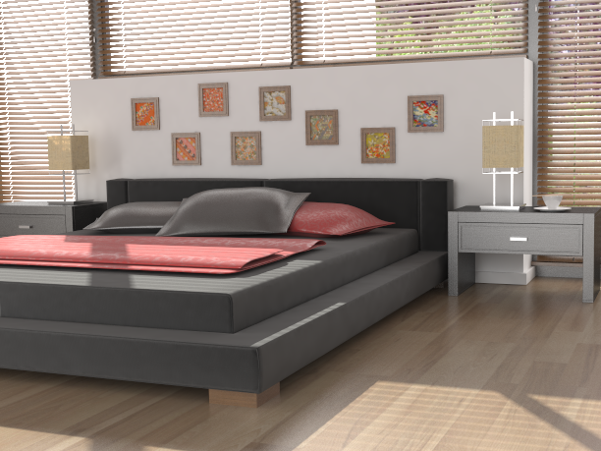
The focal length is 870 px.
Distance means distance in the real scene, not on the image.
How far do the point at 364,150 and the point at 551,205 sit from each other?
3.80ft

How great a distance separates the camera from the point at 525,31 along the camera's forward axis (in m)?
4.76

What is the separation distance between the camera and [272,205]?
4.36 meters

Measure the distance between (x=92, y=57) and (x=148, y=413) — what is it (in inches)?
154

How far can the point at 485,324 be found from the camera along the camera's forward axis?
11.9 ft

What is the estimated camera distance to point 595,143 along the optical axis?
15.3 ft

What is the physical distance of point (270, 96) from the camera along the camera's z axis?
5.11 metres

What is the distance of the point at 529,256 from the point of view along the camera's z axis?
15.8 feet

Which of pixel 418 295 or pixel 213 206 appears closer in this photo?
pixel 418 295

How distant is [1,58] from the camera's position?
6232 mm

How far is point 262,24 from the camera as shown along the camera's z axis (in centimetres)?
540

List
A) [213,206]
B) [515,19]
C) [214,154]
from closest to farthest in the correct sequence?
[213,206] → [515,19] → [214,154]

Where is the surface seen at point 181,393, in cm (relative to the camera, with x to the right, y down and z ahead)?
(-37, 52, 274)

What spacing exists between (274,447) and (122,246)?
163 cm

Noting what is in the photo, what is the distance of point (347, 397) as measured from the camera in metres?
2.64

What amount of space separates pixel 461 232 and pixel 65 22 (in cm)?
327

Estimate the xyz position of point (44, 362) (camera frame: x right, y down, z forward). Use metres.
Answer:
(-0.82, 0.44, 2.83)

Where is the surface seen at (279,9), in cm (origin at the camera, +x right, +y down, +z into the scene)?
(-13, -134, 541)

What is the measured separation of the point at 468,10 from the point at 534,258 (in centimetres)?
145

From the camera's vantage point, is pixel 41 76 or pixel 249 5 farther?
pixel 41 76

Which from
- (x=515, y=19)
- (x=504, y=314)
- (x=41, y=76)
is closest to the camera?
(x=504, y=314)

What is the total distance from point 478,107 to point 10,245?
8.08 ft

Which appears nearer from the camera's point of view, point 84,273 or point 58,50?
point 84,273
